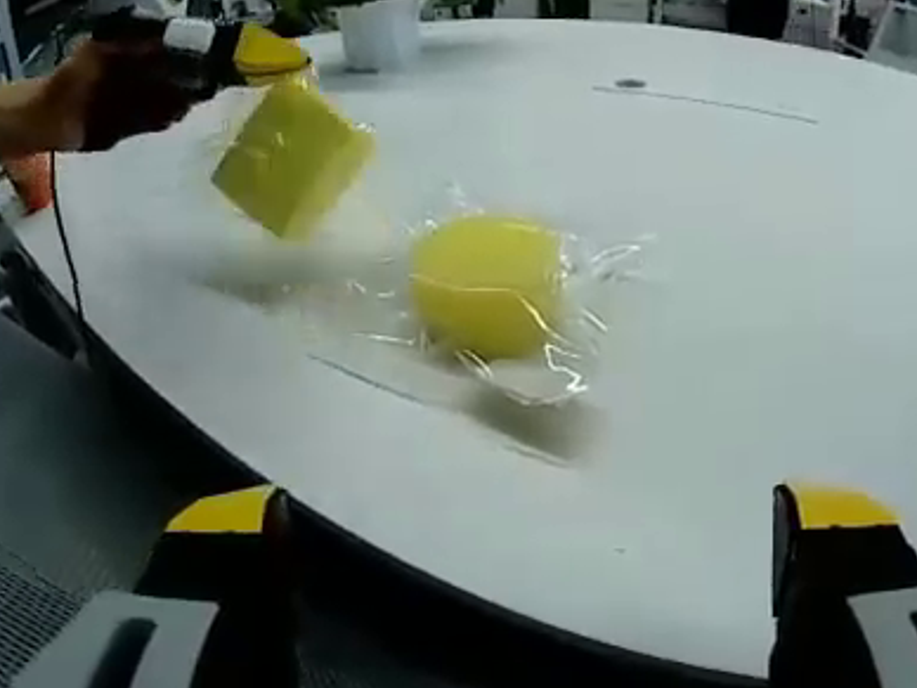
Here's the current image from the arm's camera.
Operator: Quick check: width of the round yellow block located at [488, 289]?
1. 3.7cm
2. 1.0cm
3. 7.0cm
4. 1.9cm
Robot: 3. 7.0cm
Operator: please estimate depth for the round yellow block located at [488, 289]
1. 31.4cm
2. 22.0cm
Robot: 2. 22.0cm
